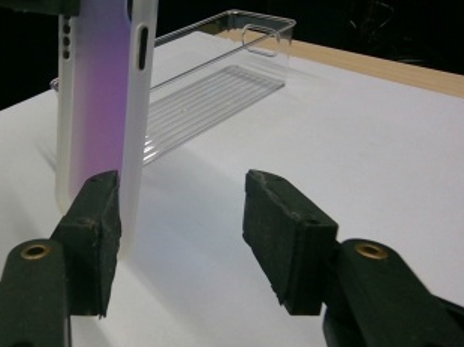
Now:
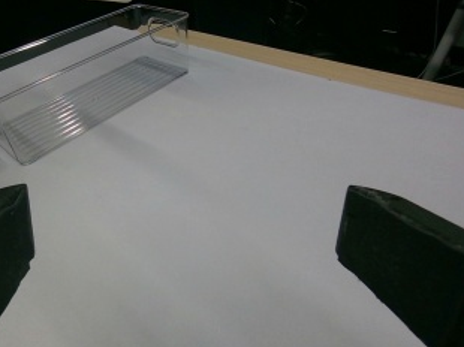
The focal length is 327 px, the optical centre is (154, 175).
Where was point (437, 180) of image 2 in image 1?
out of view
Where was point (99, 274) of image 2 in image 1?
[204, 316]
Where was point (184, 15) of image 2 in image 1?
[291, 23]
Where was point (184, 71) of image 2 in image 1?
[281, 83]
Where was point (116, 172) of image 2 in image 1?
[213, 195]
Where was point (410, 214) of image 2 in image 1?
on the gripper
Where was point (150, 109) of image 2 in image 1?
[244, 125]
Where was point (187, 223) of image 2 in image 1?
hidden
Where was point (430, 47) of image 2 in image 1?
out of view
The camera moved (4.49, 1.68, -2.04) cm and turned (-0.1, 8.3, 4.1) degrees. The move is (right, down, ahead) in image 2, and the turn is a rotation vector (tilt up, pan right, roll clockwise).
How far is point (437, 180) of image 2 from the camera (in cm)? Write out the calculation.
Same point in image 1: out of view, so can't triangulate
Depth by eye ≈ 25.0 cm
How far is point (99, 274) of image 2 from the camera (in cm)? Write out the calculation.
Same point in image 1: (204, 316)
Lens distortion: small
With the camera's turn undone = (204, 316) rotated by (0.1, -8.3, -4.1) degrees = (166, 311)
Shift in x = 166 − 99 = 67 px
Pixels from centre = 166 − 154 = 12 px
Depth = (focal length × move right − pixels from centre × move ahead) / shift = (327 × 4.49 − 12 × (-2.04)) / 67 = (1468.23 − (-24.48)) / 67 = 1492.71 / 67 = 22.3 cm
